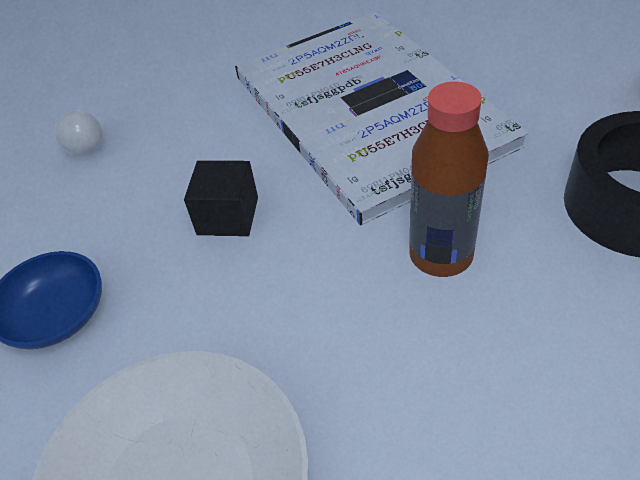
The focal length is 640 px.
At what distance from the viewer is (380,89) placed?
577mm

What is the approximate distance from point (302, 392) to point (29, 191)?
0.31 m

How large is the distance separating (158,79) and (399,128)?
0.26m

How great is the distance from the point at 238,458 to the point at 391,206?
0.22 metres

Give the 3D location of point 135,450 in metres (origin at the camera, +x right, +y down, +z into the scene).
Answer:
(-0.111, 0.127, 0.384)

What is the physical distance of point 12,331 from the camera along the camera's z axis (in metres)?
0.45

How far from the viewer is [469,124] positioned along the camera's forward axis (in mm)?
362

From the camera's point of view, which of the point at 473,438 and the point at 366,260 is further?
the point at 366,260

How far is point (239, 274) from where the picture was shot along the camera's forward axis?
0.47 meters

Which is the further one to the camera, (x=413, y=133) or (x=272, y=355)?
(x=413, y=133)

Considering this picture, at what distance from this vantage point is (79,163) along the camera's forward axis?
0.57m

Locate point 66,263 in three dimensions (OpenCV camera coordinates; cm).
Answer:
(-18.9, 1.7, 47.4)

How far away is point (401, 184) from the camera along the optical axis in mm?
496

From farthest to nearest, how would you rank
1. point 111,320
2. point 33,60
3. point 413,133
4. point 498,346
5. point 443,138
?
1. point 33,60
2. point 413,133
3. point 111,320
4. point 498,346
5. point 443,138

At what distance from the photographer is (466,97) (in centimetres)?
36.2

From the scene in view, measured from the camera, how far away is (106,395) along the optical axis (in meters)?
0.39

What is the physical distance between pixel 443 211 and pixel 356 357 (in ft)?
0.36
